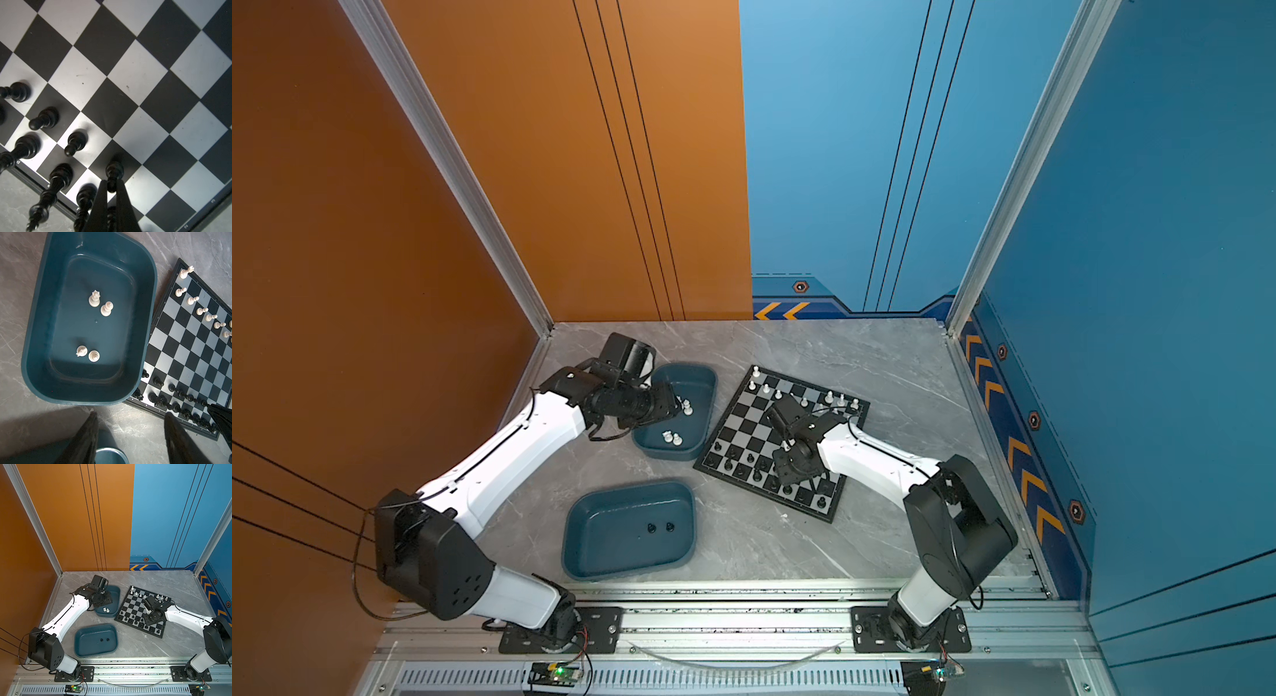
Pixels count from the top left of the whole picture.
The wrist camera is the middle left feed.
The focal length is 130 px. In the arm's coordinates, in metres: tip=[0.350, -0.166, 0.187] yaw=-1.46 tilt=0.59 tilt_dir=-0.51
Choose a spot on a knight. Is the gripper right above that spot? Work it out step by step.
Knight: pixel (81, 350)
Where the gripper would land: (98, 374)
Offset right in the image ≈ -0.030 m
Offset up in the image ≈ 0.044 m
Image right, in the arm's axes = (cos(yaw), sin(yaw)) = (cos(-1.46), sin(-1.46)) = (0.111, -0.994)
Image up, in the arm's axes = (-sin(yaw), cos(yaw)) = (0.994, 0.111)
Move = offset right * image right + offset up * image up = -0.030 * (0.111, -0.994) + 0.044 * (0.994, 0.111) = (0.040, 0.035) m
New position = tip + move = (0.350, -0.166) + (0.040, 0.035) = (0.390, -0.131) m
Length of the move = sqrt(0.040^2 + 0.035^2) = 0.053 m
Lined up (within 0.02 m)? 0.053 >= 0.02, so no
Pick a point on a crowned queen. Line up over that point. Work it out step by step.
Crowned queen: pixel (94, 298)
Where the gripper would land: (98, 374)
Offset right in the image ≈ -0.011 m
Offset up in the image ≈ 0.126 m
Image right, in the arm's axes = (cos(yaw), sin(yaw)) = (cos(-1.46), sin(-1.46)) = (0.111, -0.994)
Image up, in the arm's axes = (-sin(yaw), cos(yaw)) = (0.994, 0.111)
Move = offset right * image right + offset up * image up = -0.011 * (0.111, -0.994) + 0.126 * (0.994, 0.111) = (0.124, 0.025) m
New position = tip + move = (0.350, -0.166) + (0.124, 0.025) = (0.474, -0.141) m
Length of the move = sqrt(0.124^2 + 0.025^2) = 0.126 m
Already lined up (within 0.02 m)? 0.126 >= 0.02, so no
